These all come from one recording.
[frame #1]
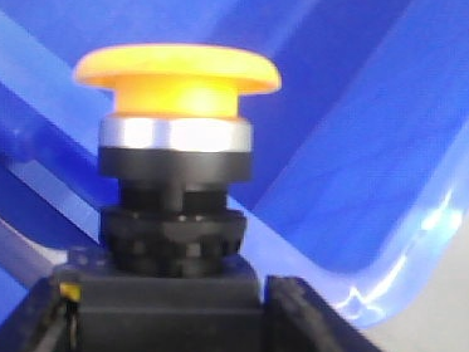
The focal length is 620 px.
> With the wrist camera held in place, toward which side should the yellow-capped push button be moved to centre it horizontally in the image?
Right
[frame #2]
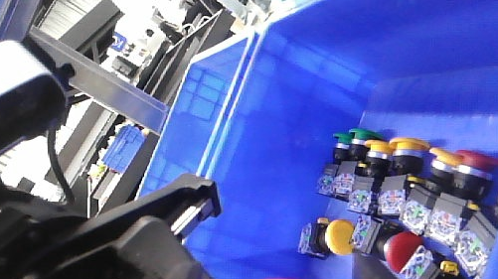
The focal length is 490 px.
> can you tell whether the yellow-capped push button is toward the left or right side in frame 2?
Right
